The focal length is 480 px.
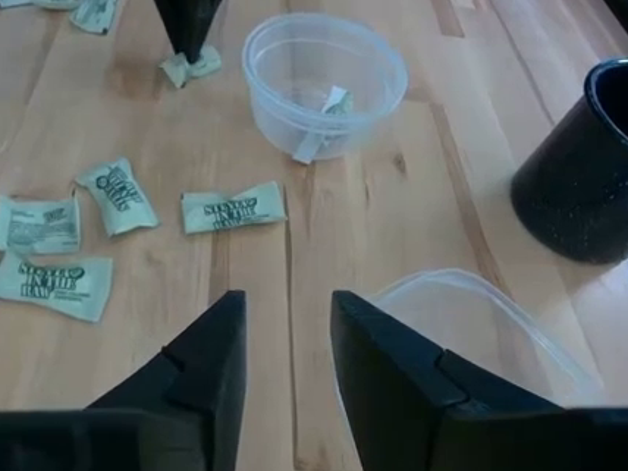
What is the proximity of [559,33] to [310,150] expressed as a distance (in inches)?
13.18

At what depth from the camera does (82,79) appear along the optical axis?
323 millimetres

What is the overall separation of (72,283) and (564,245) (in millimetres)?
297

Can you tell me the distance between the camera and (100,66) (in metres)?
0.334

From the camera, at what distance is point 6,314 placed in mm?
222

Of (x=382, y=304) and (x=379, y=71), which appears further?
(x=379, y=71)

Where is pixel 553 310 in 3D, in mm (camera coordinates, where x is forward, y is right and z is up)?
(302, 141, -45)

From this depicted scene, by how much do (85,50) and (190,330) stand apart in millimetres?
339

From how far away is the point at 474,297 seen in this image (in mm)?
295

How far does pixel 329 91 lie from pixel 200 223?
157mm

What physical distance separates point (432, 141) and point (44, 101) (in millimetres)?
276

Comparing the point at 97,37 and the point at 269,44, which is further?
the point at 97,37

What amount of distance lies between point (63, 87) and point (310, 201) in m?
0.191

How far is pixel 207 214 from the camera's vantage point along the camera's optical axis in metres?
0.279

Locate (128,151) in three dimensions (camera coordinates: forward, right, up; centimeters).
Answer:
(29.7, -12.0, 5.4)

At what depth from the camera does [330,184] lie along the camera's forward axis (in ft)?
1.049

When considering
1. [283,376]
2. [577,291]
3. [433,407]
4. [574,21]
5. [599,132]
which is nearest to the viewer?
[433,407]

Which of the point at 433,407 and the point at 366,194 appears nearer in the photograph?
the point at 433,407

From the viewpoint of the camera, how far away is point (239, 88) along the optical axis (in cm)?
35.3

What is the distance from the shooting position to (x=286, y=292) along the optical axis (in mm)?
267

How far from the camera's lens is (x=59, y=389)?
210 millimetres

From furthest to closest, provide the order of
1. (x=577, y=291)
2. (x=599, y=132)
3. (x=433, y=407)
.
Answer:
(x=577, y=291) > (x=599, y=132) > (x=433, y=407)

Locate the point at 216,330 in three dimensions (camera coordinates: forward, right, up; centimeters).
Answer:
(8.1, -1.7, -1.7)
